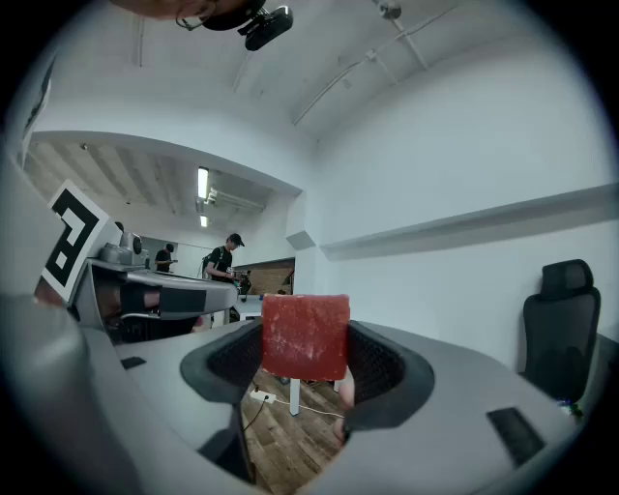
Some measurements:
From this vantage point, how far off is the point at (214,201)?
10.1 feet
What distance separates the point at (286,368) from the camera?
0.3 feet
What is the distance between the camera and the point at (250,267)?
13.1 feet
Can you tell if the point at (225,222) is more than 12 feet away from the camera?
yes
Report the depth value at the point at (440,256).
2.6 feet
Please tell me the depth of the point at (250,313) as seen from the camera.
4.8 feet
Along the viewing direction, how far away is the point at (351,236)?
4.1 feet
